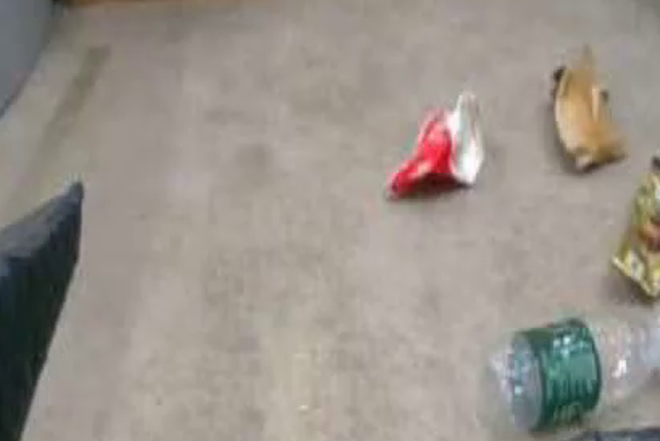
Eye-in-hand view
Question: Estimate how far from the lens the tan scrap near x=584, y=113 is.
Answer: The tan scrap near x=584, y=113 sits about 100.9 centimeters away.

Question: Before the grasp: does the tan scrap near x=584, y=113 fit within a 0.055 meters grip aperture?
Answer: nope

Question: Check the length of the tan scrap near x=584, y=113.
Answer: It measures roughly 14.5 centimeters.

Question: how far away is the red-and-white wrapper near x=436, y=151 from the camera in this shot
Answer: 93.8 centimeters, roughly.

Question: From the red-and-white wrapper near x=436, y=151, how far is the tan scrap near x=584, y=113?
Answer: roughly 21.7 centimeters

